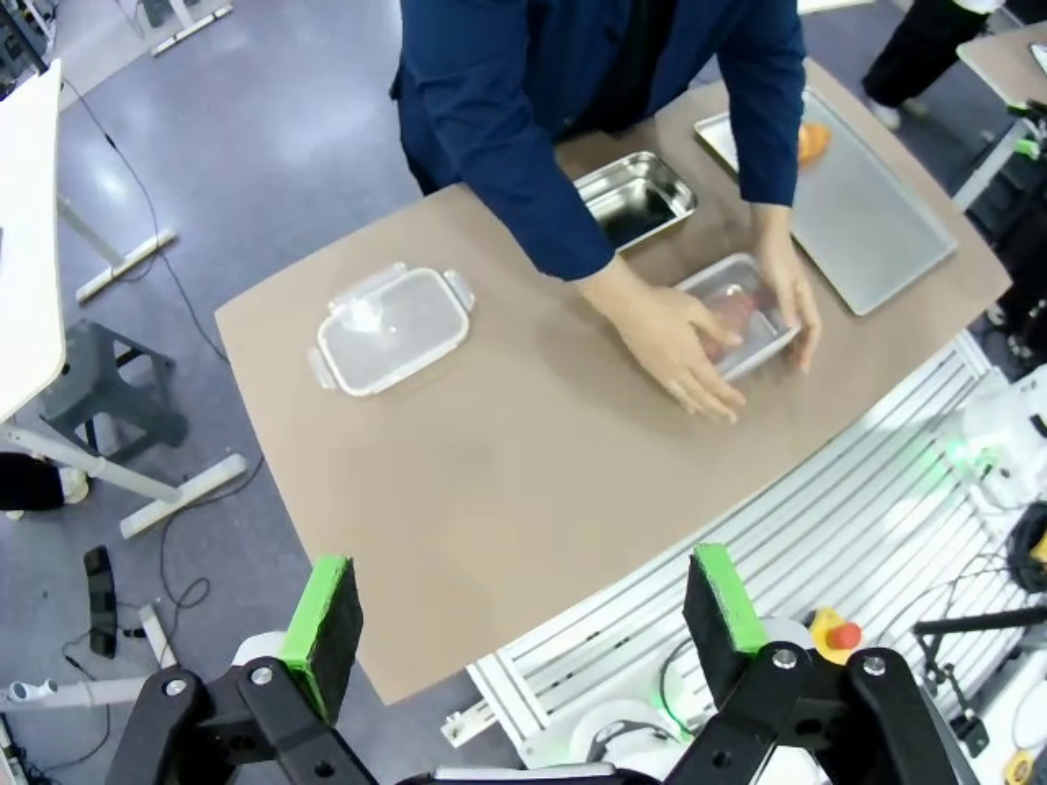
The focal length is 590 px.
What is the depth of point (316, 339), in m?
0.770
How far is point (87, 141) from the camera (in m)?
2.146
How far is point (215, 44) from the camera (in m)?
2.314
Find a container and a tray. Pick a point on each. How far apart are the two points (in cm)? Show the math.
Container: pixel (401, 319), depth ~ 76.9 cm
Tray: pixel (633, 197), depth ~ 83.7 cm
Gap in the image plane ~ 37.9 cm
Depth gap = 83.7 - 76.9 = 6.8 cm
Total distance = sqrt(gap in the image plane**2 + depth gap**2) = sqrt(37.9**2 + 6.8**2) = 38.5 cm
